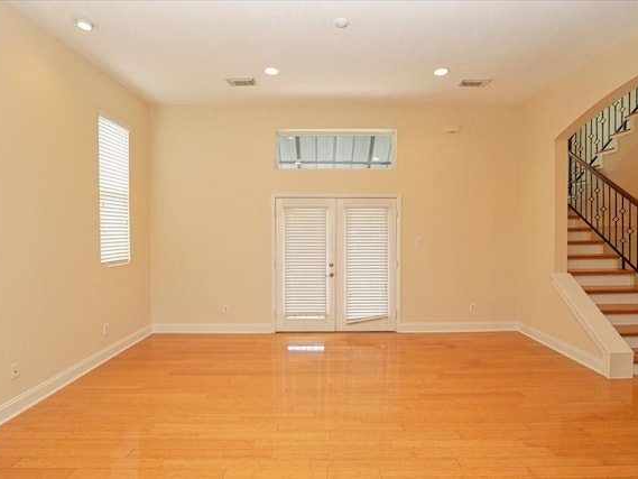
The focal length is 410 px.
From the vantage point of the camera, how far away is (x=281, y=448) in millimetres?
2776

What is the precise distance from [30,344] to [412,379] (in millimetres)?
3434

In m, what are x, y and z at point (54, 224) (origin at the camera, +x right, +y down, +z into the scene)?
(-2.41, -0.13, 3.77)

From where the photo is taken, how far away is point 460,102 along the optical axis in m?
5.71

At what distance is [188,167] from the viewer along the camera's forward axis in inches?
232

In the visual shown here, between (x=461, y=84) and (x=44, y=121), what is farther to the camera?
(x=461, y=84)

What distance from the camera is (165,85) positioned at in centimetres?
508

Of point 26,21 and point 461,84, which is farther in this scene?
point 461,84

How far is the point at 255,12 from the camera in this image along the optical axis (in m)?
3.37

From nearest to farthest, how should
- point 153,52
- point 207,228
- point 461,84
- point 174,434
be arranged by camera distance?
point 174,434
point 153,52
point 461,84
point 207,228

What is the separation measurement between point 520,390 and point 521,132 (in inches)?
148

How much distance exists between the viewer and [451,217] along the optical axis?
234 inches

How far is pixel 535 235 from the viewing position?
5.46m

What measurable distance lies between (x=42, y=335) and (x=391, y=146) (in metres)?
4.78

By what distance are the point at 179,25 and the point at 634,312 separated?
18.6 feet

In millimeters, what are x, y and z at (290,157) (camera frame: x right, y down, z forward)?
(-409, -1202, 5999)

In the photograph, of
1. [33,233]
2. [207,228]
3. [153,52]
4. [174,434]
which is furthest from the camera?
[207,228]

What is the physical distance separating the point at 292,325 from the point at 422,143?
3.26 m

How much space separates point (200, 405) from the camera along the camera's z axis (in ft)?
11.4

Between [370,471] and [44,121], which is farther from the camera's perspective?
[44,121]

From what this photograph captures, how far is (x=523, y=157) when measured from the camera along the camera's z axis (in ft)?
19.1

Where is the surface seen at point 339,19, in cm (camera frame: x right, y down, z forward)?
(17, -186, 345)

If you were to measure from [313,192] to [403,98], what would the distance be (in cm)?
178
